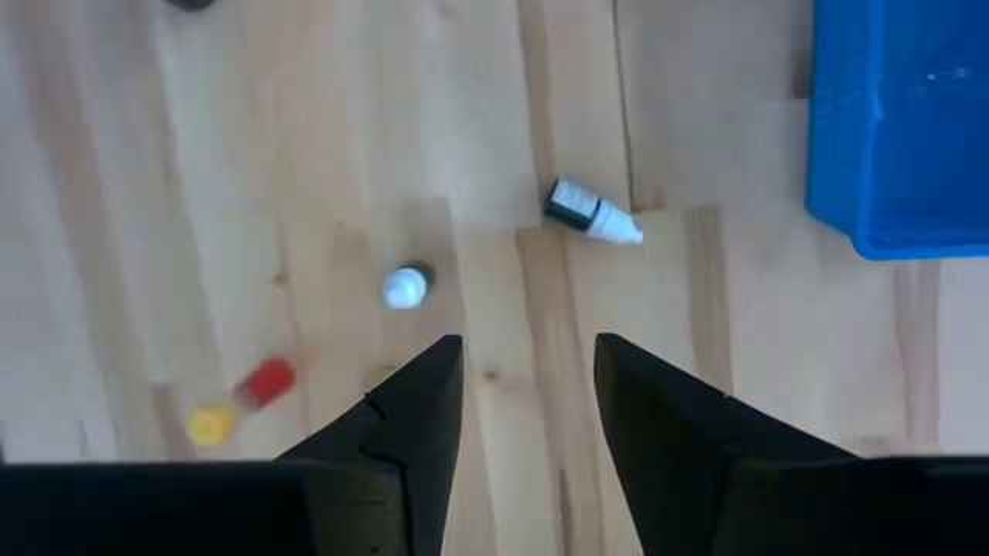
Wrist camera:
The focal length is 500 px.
Quick one: is the white cap leftward of the tool tip? True or false?
=> True.
Distance from the jaw tips to the white cap along the approach axis?
=> 4.1 in forward.
